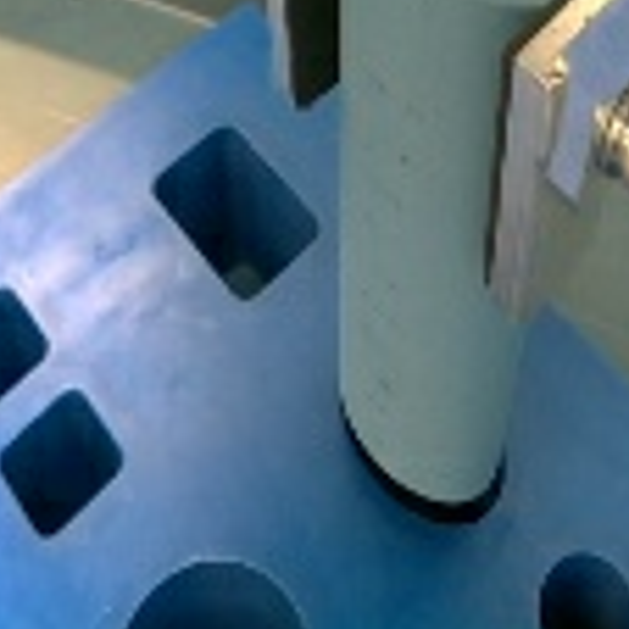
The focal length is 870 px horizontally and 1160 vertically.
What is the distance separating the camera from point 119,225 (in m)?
0.240

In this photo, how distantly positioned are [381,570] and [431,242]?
0.074 meters

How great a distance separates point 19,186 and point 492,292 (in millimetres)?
158

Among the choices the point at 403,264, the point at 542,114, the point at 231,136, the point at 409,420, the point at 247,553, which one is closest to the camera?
the point at 542,114

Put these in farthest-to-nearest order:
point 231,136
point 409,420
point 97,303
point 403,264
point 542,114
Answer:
1. point 231,136
2. point 97,303
3. point 409,420
4. point 403,264
5. point 542,114

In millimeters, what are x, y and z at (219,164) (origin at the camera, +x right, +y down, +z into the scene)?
(-28, -34, 265)

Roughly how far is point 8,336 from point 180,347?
0.054 meters

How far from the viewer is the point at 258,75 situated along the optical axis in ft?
0.867

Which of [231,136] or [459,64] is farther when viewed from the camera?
[231,136]

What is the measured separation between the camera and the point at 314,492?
204 mm

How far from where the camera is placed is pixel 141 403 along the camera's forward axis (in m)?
0.216

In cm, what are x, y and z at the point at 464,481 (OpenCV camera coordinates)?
(3.3, 2.7, 18.6)

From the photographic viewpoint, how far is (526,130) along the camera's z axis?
11.4 cm

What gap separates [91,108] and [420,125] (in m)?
0.228

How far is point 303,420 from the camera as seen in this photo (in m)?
0.212

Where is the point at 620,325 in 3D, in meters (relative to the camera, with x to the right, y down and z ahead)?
(0.102, 0.003, 0.281)

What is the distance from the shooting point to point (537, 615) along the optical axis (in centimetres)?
18.9

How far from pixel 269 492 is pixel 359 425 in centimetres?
2.8

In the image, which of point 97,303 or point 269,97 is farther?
point 269,97

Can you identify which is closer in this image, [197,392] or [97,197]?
[197,392]

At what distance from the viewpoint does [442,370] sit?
16.1 cm

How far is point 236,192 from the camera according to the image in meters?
0.274

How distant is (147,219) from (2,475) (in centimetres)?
6.3
